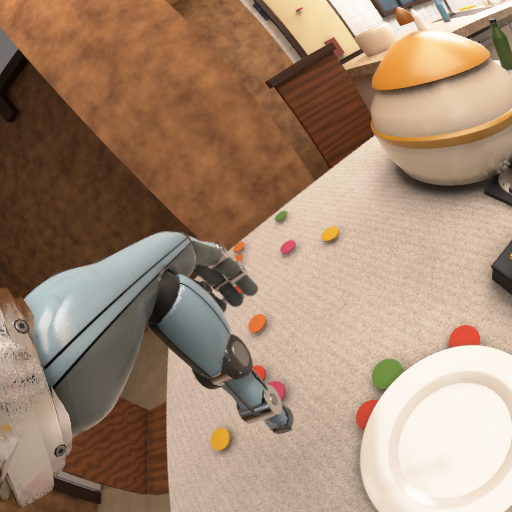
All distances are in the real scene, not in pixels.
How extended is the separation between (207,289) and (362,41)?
6.347ft

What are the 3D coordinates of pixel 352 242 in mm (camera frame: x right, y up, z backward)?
(226, 32, -574)

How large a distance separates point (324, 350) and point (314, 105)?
133.7 cm

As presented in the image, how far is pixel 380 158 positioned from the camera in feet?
2.385

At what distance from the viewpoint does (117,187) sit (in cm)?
200.4

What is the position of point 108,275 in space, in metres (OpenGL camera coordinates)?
(-0.046, -0.006, -0.072)

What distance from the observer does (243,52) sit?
1684 mm

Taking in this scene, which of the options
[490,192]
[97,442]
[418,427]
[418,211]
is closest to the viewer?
[418,427]

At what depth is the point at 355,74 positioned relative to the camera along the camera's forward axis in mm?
1321

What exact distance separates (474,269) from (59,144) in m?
2.703

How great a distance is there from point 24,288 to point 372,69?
12.627 feet

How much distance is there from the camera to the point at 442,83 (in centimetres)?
30.9

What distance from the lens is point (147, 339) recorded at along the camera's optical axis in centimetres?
264.9

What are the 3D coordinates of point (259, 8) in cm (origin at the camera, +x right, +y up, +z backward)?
(3.0, 209.7, -147.0)

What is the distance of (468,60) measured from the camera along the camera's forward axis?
0.837ft

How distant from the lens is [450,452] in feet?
0.611

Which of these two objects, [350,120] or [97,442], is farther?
[350,120]

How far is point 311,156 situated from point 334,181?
5.274 ft

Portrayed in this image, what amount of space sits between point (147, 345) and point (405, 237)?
276.4 cm

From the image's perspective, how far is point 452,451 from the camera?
7.30 inches

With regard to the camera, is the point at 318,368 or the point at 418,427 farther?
the point at 318,368

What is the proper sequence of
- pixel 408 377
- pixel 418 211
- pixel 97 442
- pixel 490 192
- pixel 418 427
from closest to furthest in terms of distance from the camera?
1. pixel 418 427
2. pixel 408 377
3. pixel 490 192
4. pixel 418 211
5. pixel 97 442

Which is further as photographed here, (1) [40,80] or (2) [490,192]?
(1) [40,80]
